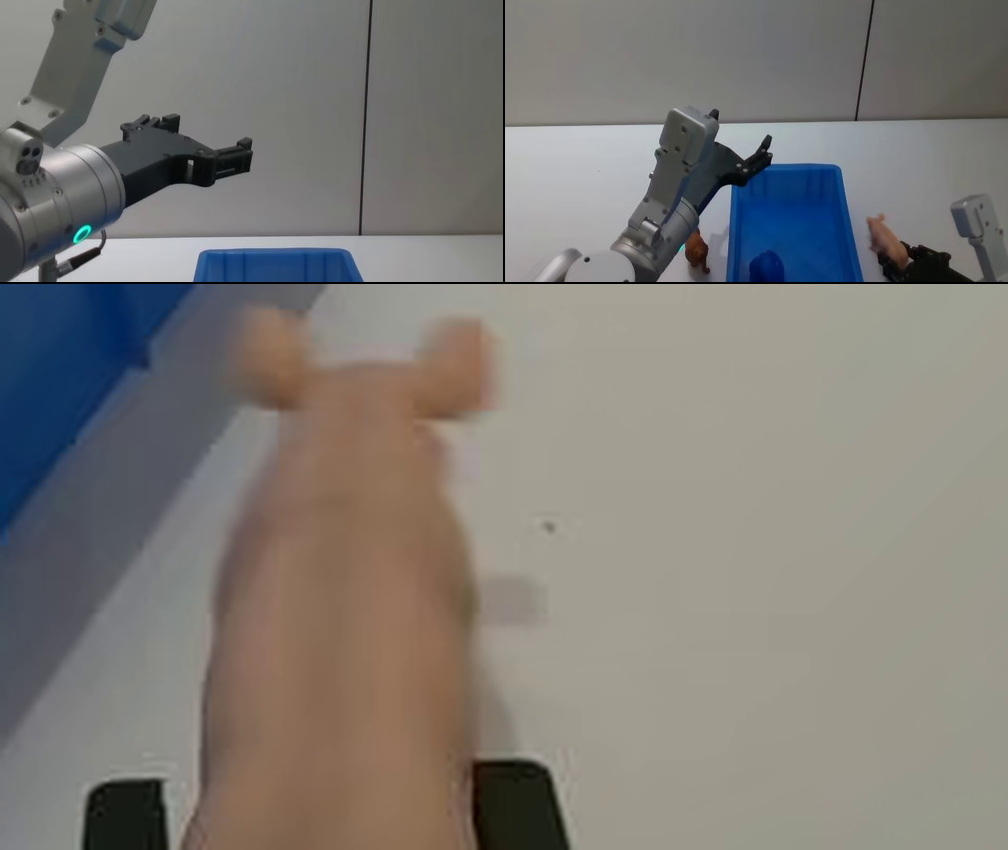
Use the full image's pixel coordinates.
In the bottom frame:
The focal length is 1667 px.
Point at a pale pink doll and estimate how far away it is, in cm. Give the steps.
Position in the image: (347, 665)
Endpoints: (204, 740), (479, 740)
Size in pixels = 479 - 204 = 275 px
Actual size ~ 2.8 cm
Depth = focal length * actual size / size in pixels = 1667 * 2.8 / 275 = 17.0 cm
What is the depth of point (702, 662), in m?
0.216
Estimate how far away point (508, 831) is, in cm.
15.9
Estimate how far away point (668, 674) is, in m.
0.215
